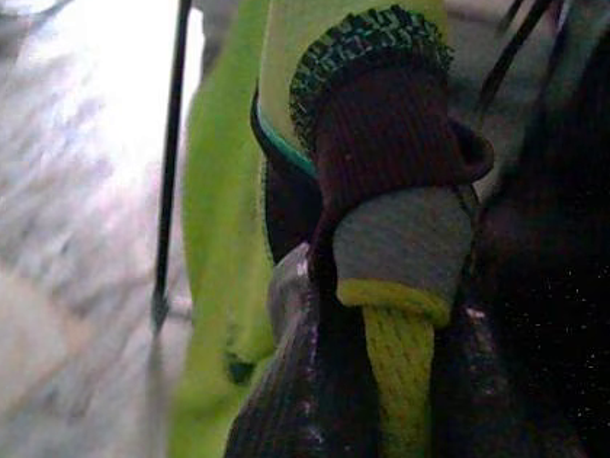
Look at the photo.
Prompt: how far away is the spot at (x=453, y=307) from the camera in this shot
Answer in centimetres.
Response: 6.5 cm.

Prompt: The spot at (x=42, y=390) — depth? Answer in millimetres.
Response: The depth is 788 mm.

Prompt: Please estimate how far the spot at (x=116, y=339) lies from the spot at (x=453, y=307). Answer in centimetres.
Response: Somewhere around 84.8 cm.

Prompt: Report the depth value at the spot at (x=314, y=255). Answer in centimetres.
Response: I'd estimate 6.8 cm.

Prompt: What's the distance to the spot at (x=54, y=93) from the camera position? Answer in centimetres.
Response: That's 121.3 cm.

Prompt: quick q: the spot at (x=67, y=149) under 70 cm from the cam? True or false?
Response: False.

